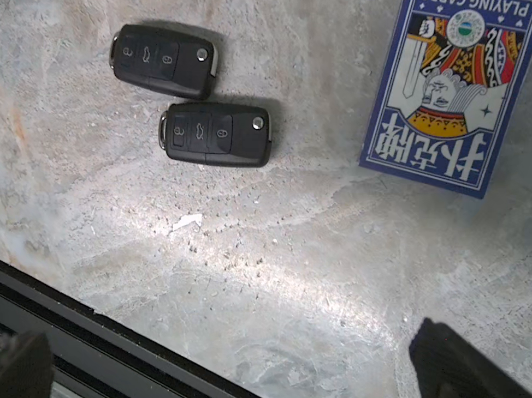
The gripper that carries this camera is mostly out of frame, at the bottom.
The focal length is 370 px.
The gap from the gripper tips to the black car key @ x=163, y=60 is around 18 cm.
